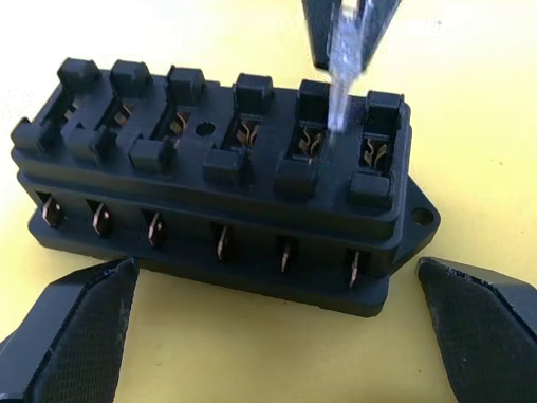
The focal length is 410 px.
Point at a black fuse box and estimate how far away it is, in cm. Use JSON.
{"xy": [225, 186], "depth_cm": 8.2}
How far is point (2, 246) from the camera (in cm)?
11.5
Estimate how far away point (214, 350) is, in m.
0.097
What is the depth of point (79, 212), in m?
0.100
